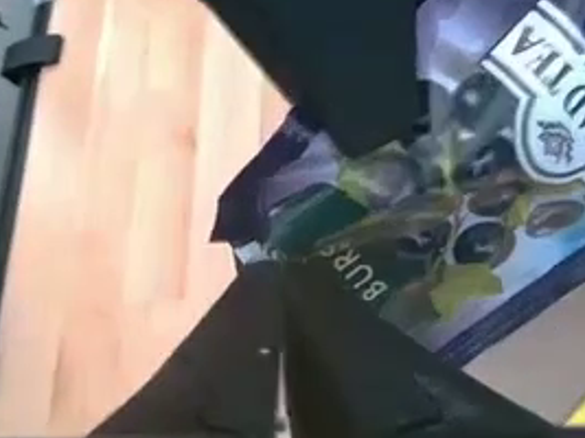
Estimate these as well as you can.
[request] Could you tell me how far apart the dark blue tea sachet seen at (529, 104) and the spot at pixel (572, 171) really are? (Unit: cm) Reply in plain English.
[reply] The real-world distance between the dark blue tea sachet seen at (529, 104) and the spot at pixel (572, 171) is approximately 1.3cm.
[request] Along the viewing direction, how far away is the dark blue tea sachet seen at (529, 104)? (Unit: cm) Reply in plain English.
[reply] Along the camera's viewing axis, the dark blue tea sachet seen at (529, 104) is 10.8cm out.
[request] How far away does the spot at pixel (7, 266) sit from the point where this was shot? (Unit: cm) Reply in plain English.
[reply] The spot at pixel (7, 266) sits 48.8cm from the camera.
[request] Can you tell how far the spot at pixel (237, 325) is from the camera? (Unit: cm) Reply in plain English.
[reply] The camera sees the spot at pixel (237, 325) at a depth of 8.2cm.
